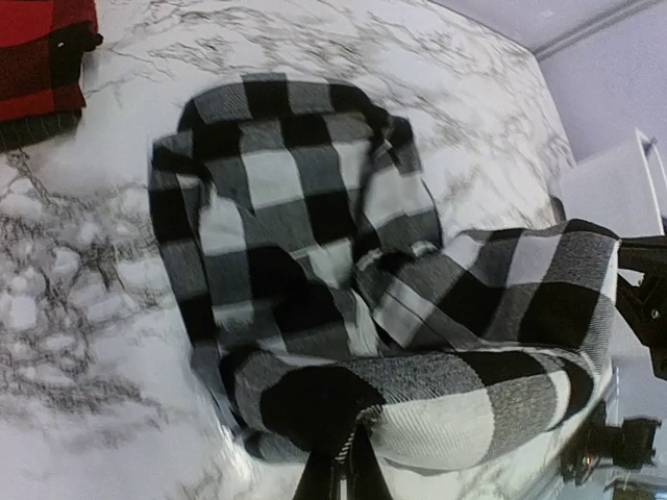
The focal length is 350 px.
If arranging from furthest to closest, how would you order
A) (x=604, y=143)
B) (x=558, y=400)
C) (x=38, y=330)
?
(x=604, y=143) → (x=38, y=330) → (x=558, y=400)

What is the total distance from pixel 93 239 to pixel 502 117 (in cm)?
50.4

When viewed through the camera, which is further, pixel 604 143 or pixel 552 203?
pixel 604 143

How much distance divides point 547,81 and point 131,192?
780 millimetres

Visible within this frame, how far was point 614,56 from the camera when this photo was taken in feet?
1.601

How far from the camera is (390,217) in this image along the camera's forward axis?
286mm

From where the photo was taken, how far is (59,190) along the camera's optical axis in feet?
0.576

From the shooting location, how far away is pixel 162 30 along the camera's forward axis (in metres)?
0.221

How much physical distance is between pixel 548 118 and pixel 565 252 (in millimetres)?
528

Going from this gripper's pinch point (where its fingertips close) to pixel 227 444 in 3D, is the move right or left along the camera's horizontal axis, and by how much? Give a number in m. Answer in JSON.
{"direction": "left", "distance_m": 0.077}

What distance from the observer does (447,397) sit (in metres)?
0.095

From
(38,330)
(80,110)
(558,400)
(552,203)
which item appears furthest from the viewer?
(552,203)

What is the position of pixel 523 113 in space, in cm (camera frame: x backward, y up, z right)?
(-48.5, 23.3, 29.7)

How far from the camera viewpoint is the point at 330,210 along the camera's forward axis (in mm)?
266

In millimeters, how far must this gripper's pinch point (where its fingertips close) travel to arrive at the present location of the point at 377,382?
20

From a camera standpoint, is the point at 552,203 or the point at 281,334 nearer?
the point at 281,334

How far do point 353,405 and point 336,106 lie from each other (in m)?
0.257

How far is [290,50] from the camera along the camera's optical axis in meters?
0.279

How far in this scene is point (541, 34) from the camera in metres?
0.544

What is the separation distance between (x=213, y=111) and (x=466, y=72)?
35.7 centimetres

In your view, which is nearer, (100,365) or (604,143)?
(100,365)

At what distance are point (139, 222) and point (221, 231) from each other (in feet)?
0.186

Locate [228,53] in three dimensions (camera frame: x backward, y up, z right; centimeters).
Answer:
(-24.9, 16.9, -9.2)

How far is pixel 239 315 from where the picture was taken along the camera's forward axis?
0.214m

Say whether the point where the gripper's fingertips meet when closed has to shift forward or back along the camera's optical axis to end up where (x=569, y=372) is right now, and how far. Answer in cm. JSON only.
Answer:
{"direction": "forward", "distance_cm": 2.3}

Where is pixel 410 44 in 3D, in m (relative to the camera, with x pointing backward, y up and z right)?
(-0.366, 0.257, 0.084)

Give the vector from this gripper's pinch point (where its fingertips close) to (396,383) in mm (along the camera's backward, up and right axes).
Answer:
(-1, 17, 15)
